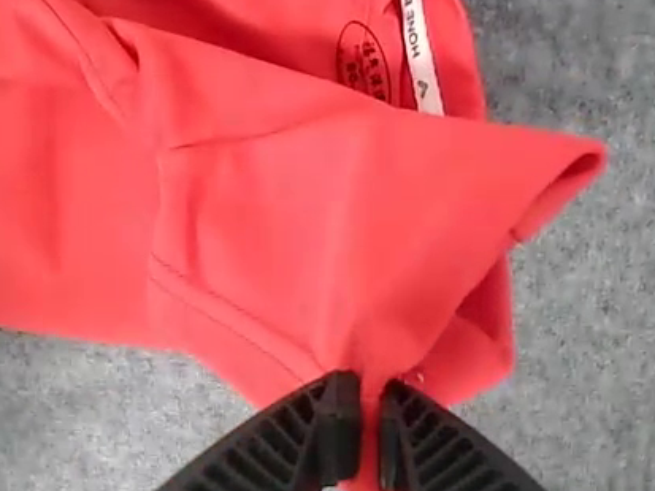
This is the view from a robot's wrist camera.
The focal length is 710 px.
Query: Say whether the spot at pixel (189, 279) sits closer to the lens than the spot at pixel (195, 404) does. Answer yes or no.
Result: Yes
Query: the camera and the red shirt at pixel (210, 198) more than 80 millimetres apart? Answer yes or no.
Result: Yes
Query: What depth does the camera see the spot at pixel (543, 57) at? (in mm) A rough figure will do. Write numbers in words.
Result: Two hundred eighteen millimetres
